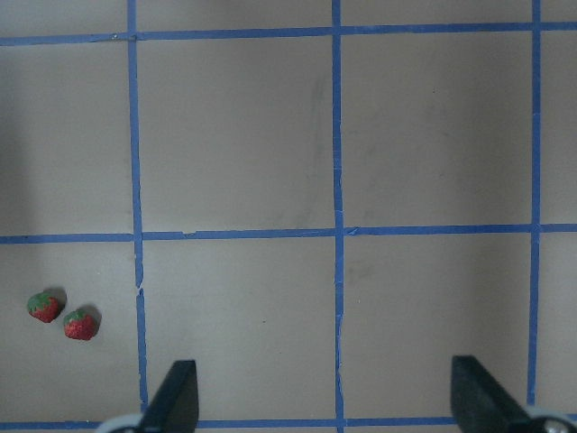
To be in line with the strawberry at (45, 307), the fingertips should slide 29.9 centimeters left.
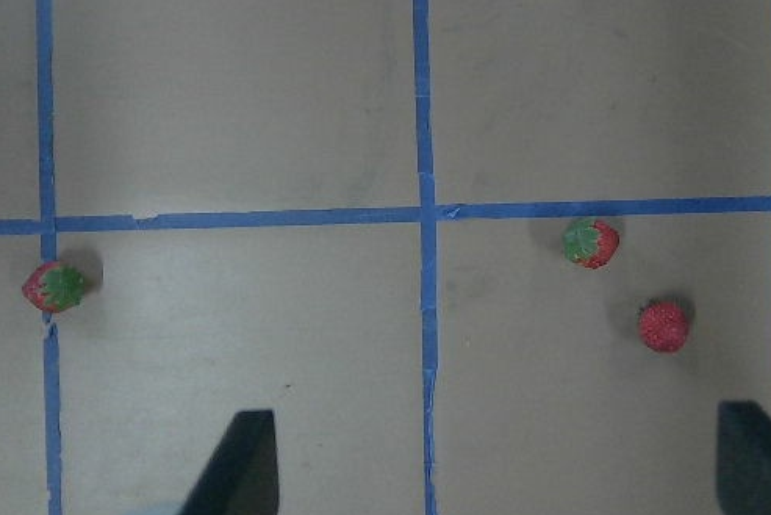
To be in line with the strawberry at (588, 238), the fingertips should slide 7.7 centimeters right.
